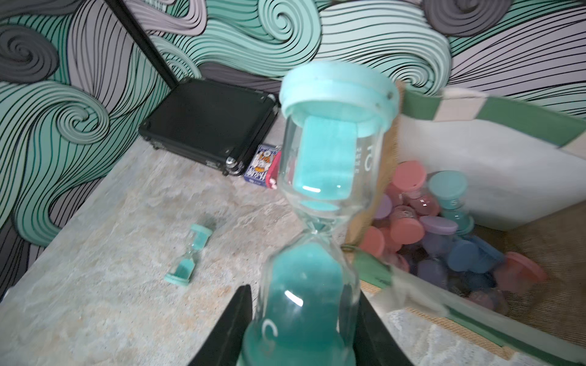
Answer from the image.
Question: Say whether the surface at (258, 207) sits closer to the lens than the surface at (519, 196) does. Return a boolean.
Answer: false

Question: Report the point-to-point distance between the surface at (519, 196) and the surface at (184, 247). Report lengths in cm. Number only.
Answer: 53

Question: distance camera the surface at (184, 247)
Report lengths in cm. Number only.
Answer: 41

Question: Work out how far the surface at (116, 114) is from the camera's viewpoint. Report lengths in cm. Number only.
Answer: 60

